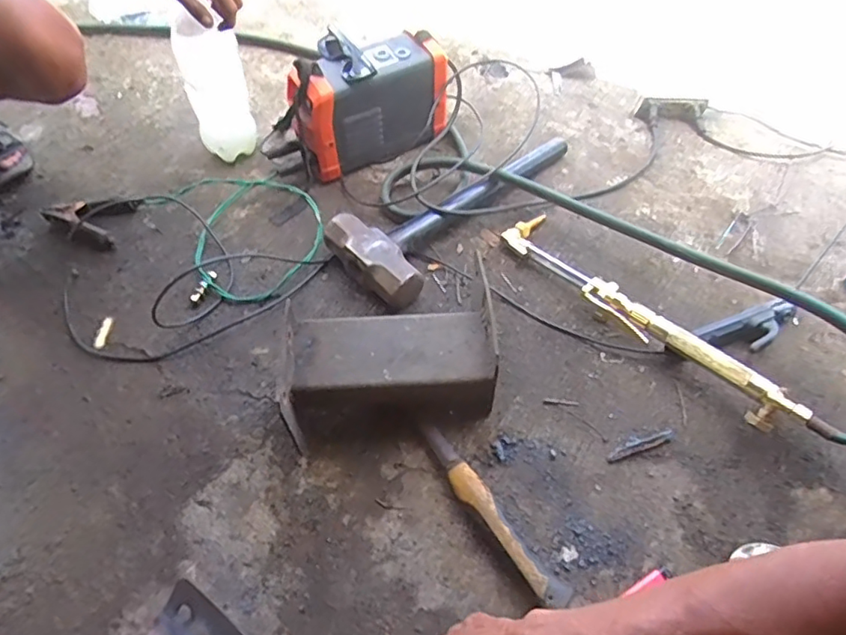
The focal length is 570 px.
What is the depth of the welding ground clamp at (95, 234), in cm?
89.9
